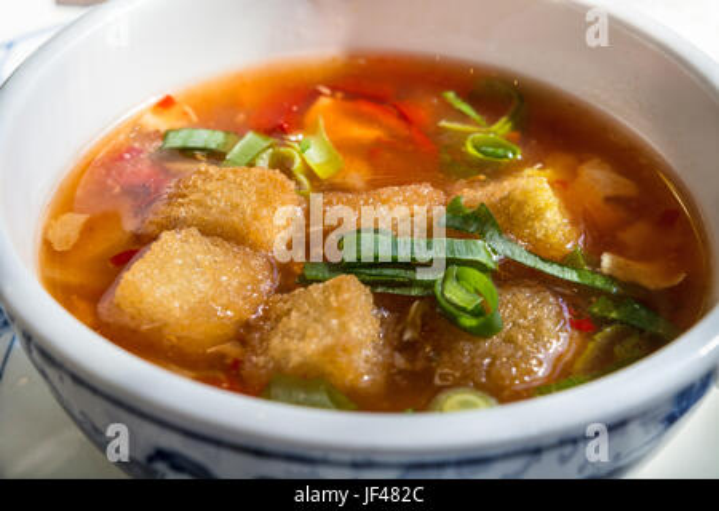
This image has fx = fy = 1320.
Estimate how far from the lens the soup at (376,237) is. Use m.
Its depth is about 0.216 m.

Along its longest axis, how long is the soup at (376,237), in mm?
close to 113 mm

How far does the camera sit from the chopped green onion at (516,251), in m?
0.220 m, roughly.

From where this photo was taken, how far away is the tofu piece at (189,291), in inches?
Close to 8.3 in.

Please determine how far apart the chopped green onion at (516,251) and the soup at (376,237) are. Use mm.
It comes to 24 mm.

